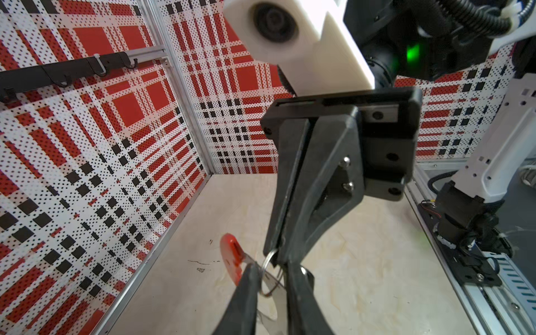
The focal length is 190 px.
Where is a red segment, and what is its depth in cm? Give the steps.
Pixel: (127, 106)
Edges: (119, 113), (138, 104)
Span in pixels = sqrt((138 - 119)^2 + (113 - 104)^2) = 21 px
Real span: about 5.5 cm
Depth = focal length * real span / span in pixels = 190 * 5.5 / 21 = 49.8 cm
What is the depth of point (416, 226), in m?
0.485
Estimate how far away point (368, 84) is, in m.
0.110
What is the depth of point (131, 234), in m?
0.538
